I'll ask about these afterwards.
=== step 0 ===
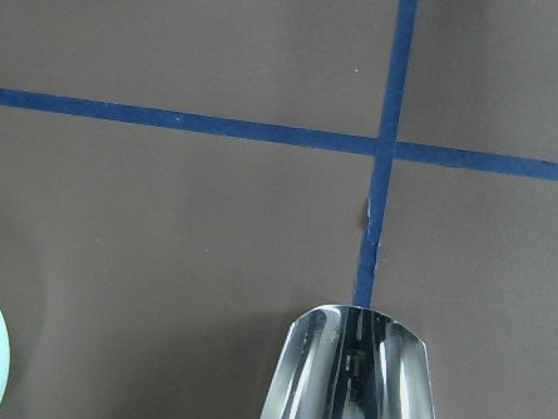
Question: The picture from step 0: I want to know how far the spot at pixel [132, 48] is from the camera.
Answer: 34.2 cm

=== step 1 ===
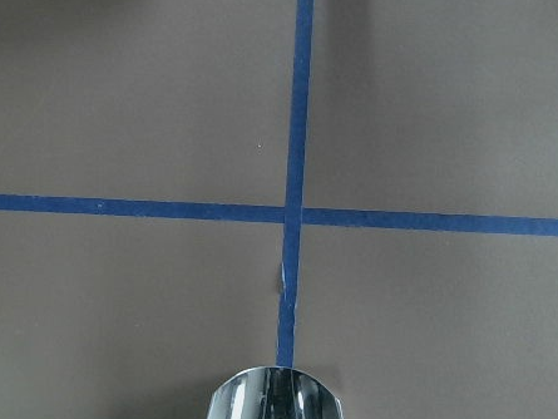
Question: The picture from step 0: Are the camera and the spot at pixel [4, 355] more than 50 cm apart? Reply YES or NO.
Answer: NO

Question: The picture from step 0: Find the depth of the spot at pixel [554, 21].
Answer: 33.7 cm

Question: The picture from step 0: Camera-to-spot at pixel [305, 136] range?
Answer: 33.4 cm

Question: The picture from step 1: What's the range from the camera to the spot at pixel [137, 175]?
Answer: 35.8 cm

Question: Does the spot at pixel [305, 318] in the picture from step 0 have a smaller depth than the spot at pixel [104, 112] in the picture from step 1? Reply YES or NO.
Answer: YES

